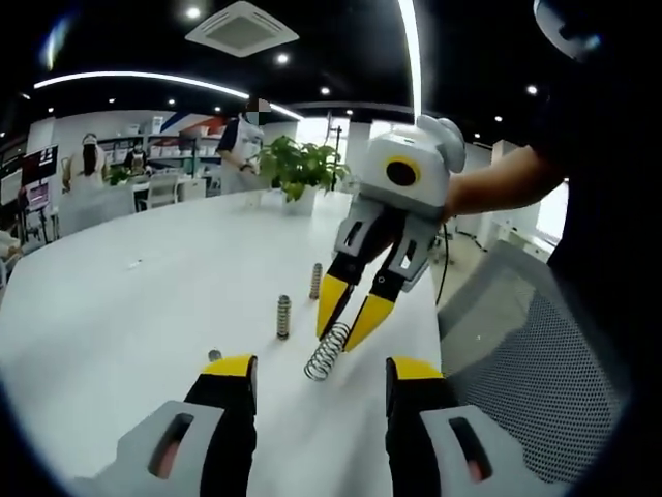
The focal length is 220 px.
farther target (the point at 318,227, the point at 207,145): The point at 207,145.
the point at 269,223 distance from the point at 167,370: 617 mm.
camera distance the point at 269,223 minus the point at 177,362: 556 mm.
